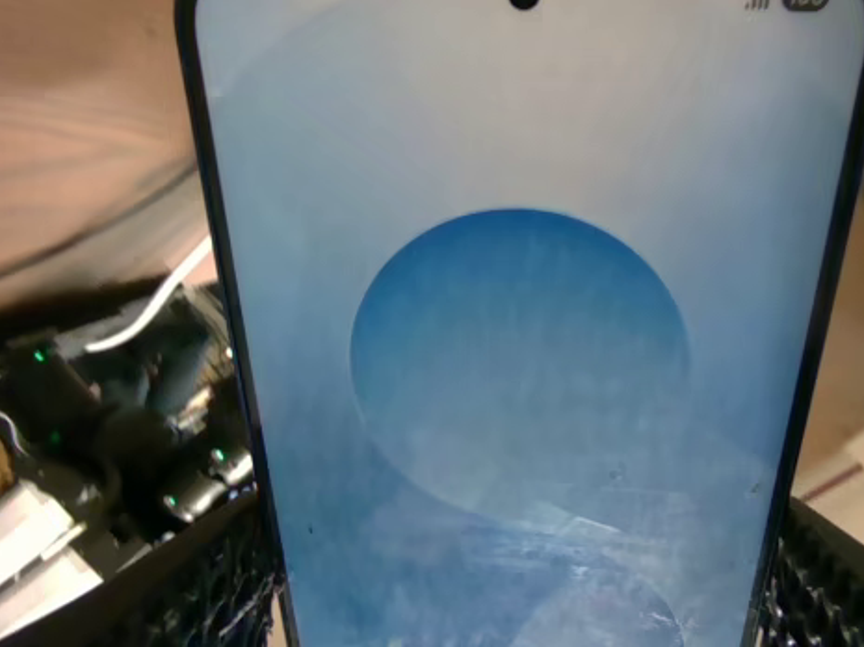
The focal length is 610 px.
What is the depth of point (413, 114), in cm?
7.0
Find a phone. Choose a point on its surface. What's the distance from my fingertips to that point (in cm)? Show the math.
Where the fingertips would meet: pixel (518, 527), depth ≈ 9.5 cm
Phone: pixel (530, 164), depth ≈ 7.1 cm
Ahead = object depth - fingertip depth = 7.1 - 9.5 = -2.4 cm
Right of the fingertips ≈ 0.2 cm
Down from the fingertips ≈ -5.1 cm
Distance = √(ahead² + right² + down²) = √((-2.4)² + 0.2² + (-5.1)²) = 5.6 cm
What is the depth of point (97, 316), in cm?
51.0
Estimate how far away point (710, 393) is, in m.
0.081
